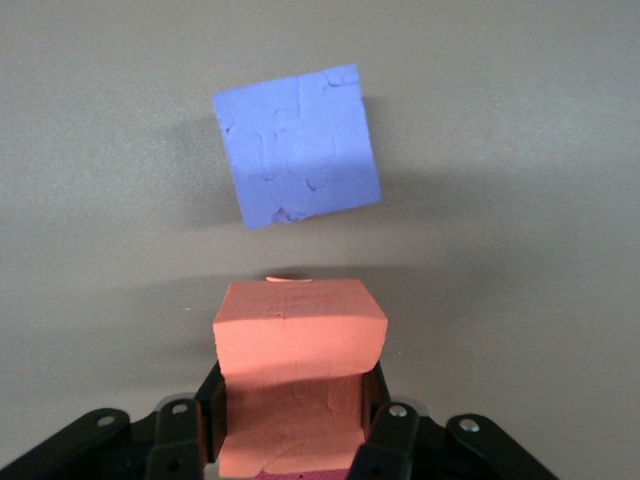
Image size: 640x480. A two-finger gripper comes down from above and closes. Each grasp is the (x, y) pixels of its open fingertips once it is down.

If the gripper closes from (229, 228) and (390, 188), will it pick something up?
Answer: Yes

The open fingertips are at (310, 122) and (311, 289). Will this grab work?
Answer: No

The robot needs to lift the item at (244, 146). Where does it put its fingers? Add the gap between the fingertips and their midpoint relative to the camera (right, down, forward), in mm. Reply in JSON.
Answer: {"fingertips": [[216, 171], [378, 135]], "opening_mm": 84, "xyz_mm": [-13, -45, 194]}

